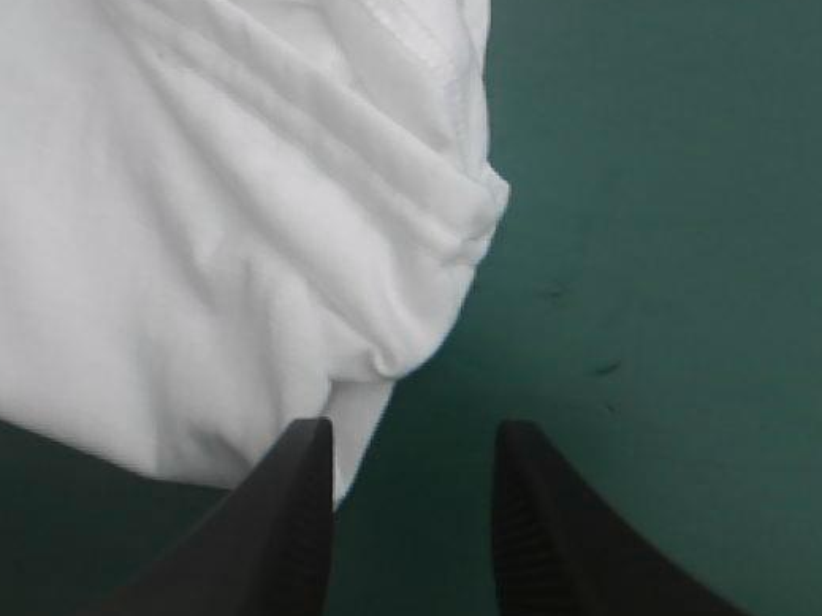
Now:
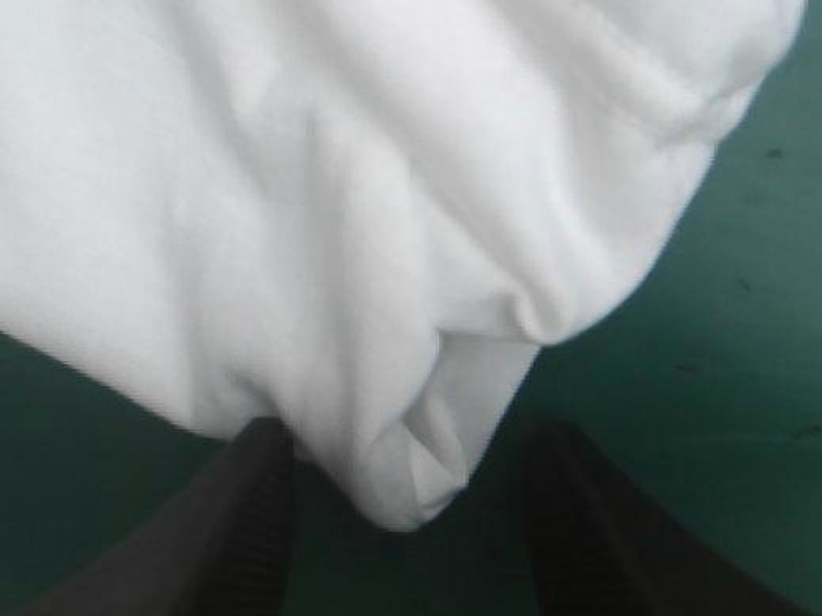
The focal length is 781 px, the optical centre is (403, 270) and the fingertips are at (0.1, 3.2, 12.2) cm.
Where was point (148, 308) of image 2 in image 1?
[127, 394]
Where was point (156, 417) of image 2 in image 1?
[128, 472]
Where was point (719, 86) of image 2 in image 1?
[469, 233]
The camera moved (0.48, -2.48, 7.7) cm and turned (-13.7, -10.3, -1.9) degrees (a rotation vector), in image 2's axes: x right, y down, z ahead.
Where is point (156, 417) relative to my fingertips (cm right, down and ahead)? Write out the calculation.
In image 1: (128, 472)
Lens distortion: small
Corrected for the turn = (128, 472) rotated by (13.7, 10.3, 1.9) degrees = (281, 270)
Shift in y = 270 - 417 = -147 px
Pixels from centre = 270 - 270 = 0 px
Depth = (focal length · move down - pixels from centre · move ahead) / shift = (781 · (-2.48) - 0 · 7.7) / (-147) = (-1936.88 - 0) / (-147) = -1936.88 / (-147) = 13.2 cm
Right of the camera = (x - centre x) · depth / focal length = (156 - 403) · 13.2 / 781 = -4.2 cm
Down from the camera = (y - centre y) · depth / focal length = (417 - 270) · 13.2 / 781 = 2.5 cm
Offset = (right, down, depth) - fingertips = (-4.2, 2.5, 13.2) - (0.1, 3.2, 12.2) = (-4.3, -0.7, 1.0) cm
Between the fingers? maybe
